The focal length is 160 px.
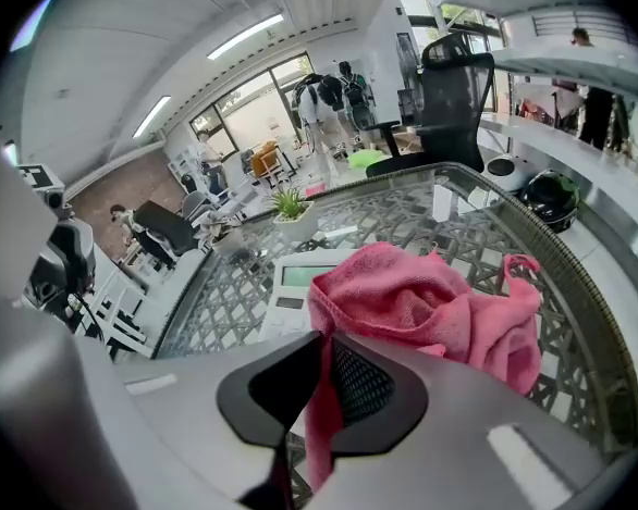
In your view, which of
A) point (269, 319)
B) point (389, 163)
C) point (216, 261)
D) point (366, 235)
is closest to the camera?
point (269, 319)

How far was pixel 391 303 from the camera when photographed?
0.347 feet

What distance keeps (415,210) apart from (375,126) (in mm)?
953

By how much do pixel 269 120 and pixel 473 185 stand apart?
183.52 inches

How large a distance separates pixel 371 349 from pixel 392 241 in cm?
16.3

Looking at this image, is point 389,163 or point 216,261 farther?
point 389,163

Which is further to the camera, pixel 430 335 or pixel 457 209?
pixel 457 209

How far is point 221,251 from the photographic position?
299mm

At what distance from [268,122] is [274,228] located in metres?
4.504

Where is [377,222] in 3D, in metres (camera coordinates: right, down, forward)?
(0.092, -0.052, 0.246)

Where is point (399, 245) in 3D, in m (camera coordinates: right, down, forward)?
(0.105, -0.013, 0.199)

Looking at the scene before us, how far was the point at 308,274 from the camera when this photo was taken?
151mm

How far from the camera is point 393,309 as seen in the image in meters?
0.104

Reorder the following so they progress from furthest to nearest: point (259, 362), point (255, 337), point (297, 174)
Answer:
1. point (297, 174)
2. point (255, 337)
3. point (259, 362)

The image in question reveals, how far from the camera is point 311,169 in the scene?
314.4 centimetres

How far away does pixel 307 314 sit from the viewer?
13.4 centimetres

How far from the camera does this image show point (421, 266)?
0.108m

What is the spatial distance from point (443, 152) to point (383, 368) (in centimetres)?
109.9

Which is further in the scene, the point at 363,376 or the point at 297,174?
the point at 297,174

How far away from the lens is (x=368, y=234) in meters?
0.235

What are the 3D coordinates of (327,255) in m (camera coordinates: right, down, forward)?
(0.007, 0.000, 0.144)

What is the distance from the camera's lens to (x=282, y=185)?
128.84 inches

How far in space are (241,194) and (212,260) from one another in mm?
1577
